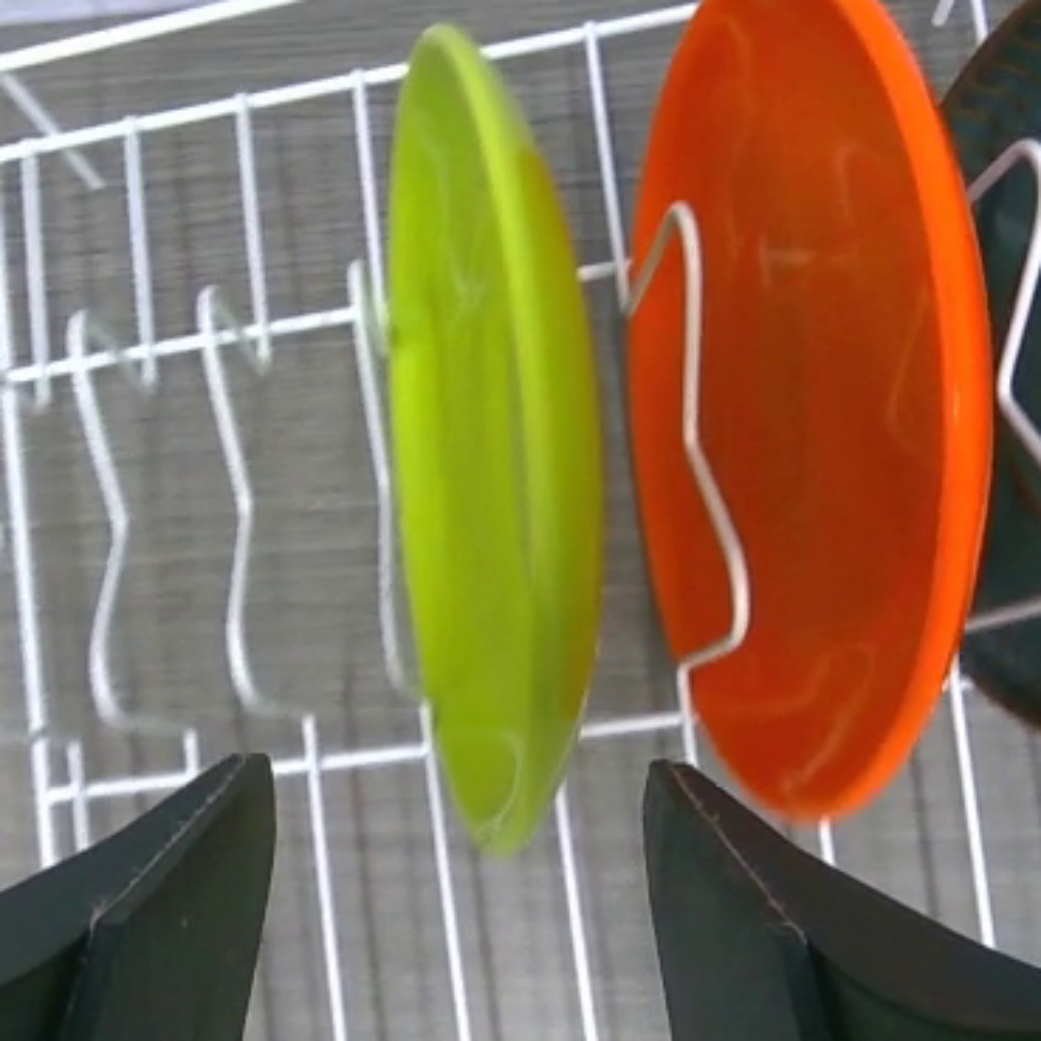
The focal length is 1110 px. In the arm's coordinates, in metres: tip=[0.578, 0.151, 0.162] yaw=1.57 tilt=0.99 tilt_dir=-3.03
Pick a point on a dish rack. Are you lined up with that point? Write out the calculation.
Dish rack: at (12, 368)
Where the gripper would land if lowered straight down: (495, 780)
Offset right in the picture ≈ -0.153 m
Offset up in the picture ≈ 0.113 m
Picture right, in the arm's axes = (cos(yaw), sin(yaw)) = (cos(1.57), sin(1.57)) = (0.001, 1.000)
Picture up, in the arm's axes = (-sin(yaw), cos(yaw)) = (-1.000, 0.001)
Move = offset right · picture right + offset up · picture up = -0.153 · (0.001, 1.000) + 0.113 · (-1.000, 0.001) = (-0.113, -0.153) m
New position = tip + move = (0.578, 0.151) + (-0.113, -0.153) = (0.465, -0.002) m
Distance to move = √((-0.113)² + (-0.153)²) = 0.190 m
Lined up (within 0.02 m)? 0.190 ≥ 0.02, so no
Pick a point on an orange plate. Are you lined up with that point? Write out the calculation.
Orange plate: at (828, 145)
Where the gripper would land if lowered straight down: (495, 780)
Offset right in the picture ≈ 0.054 m
Offset up in the picture ≈ 0.096 m
Picture right, in the arm's axes = (cos(yaw), sin(yaw)) = (cos(1.57), sin(1.57)) = (0.001, 1.000)
Picture up, in the arm's axes = (-sin(yaw), cos(yaw)) = (-1.000, 0.001)
Move = offset right · picture right + offset up · picture up = 0.054 · (0.001, 1.000) + 0.096 · (-1.000, 0.001) = (-0.096, 0.054) m
New position = tip + move = (0.578, 0.151) + (-0.096, 0.054) = (0.482, 0.205) m
Distance to move = √((-0.096)² + 0.054²) = 0.110 m
Lined up (within 0.02 m)? 0.110 ≥ 0.02, so no
